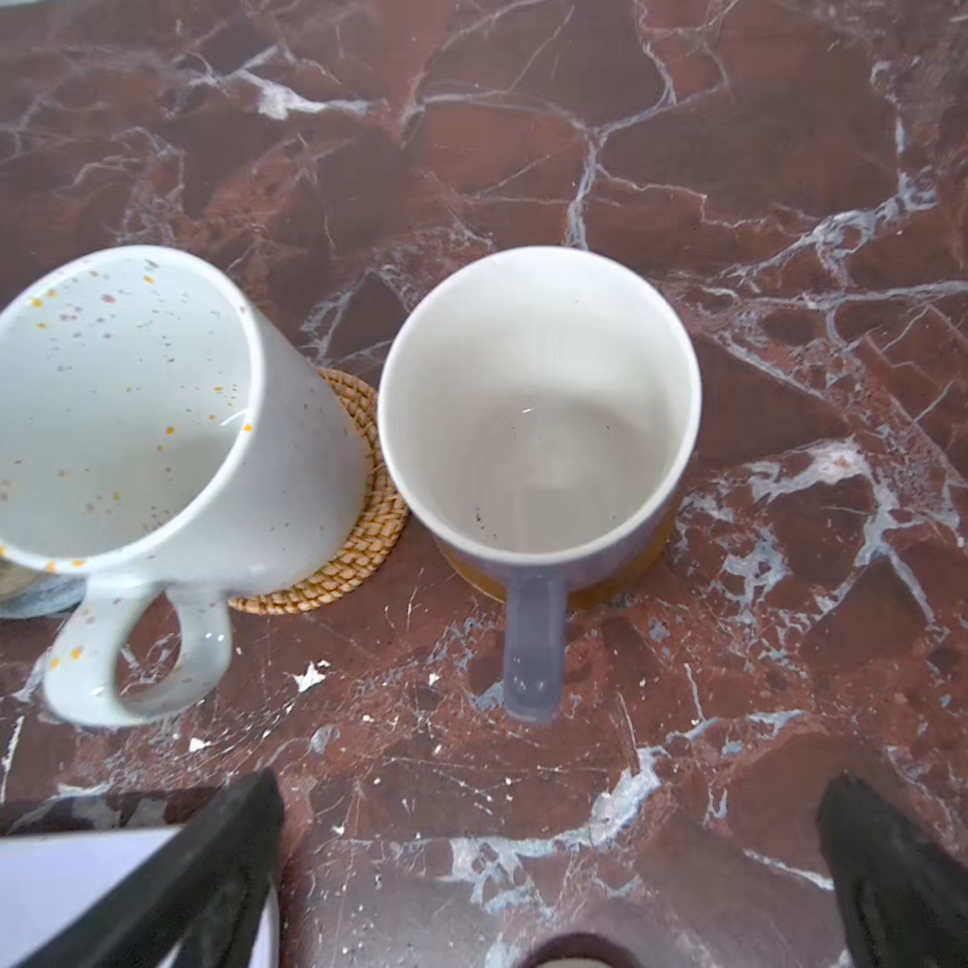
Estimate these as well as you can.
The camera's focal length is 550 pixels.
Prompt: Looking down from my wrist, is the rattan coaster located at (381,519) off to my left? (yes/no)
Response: yes

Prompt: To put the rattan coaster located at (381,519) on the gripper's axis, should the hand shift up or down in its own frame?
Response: down

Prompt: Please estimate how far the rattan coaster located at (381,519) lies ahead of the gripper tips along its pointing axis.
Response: 14 centimeters

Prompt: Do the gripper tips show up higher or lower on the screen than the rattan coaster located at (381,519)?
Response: lower

